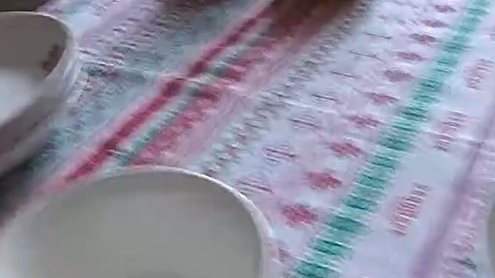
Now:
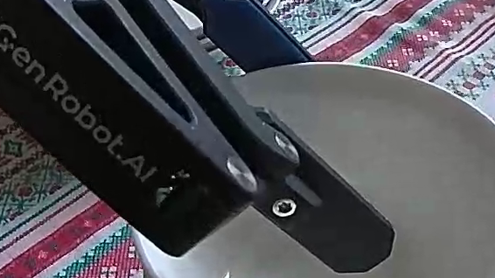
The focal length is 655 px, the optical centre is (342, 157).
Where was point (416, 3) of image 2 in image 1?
[211, 57]
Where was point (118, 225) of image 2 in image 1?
out of view
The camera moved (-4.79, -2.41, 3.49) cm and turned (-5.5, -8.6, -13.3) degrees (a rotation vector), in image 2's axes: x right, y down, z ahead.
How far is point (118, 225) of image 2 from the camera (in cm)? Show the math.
In image 1: out of view, so can't triangulate
Estimated depth ~ 25.9 cm
